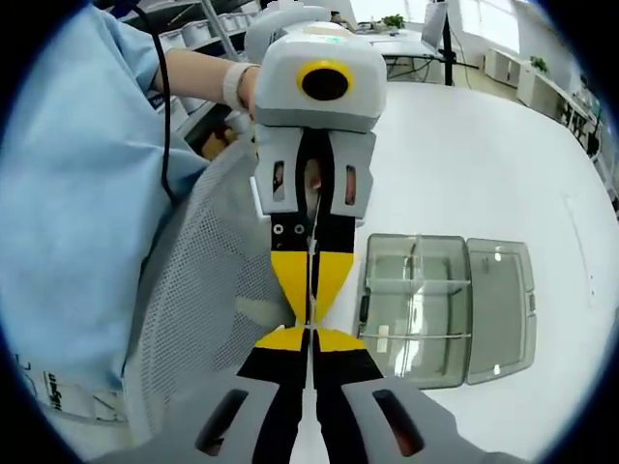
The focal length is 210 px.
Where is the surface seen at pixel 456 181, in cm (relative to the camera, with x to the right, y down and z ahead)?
(24.1, -9.1, 26.4)

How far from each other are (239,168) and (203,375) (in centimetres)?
25.8

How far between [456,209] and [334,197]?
0.775 feet

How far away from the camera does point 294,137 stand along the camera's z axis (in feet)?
0.389

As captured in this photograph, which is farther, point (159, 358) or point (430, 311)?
point (430, 311)

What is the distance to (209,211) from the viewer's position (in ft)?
0.690

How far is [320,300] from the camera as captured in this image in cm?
11.5

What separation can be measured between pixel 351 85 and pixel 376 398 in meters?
0.130

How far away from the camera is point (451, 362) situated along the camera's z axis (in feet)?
0.488

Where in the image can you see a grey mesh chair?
[204,320]

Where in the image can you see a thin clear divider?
(311,262)

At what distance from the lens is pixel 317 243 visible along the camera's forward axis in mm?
119

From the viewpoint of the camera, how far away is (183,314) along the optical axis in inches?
7.12

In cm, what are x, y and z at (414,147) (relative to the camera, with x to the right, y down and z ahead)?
(19.6, -16.8, 32.4)

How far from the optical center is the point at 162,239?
0.170 m

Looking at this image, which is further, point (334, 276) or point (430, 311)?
point (430, 311)

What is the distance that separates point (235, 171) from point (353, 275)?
0.191 metres

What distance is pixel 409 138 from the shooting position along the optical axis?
339 millimetres

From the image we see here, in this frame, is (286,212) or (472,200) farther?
(472,200)
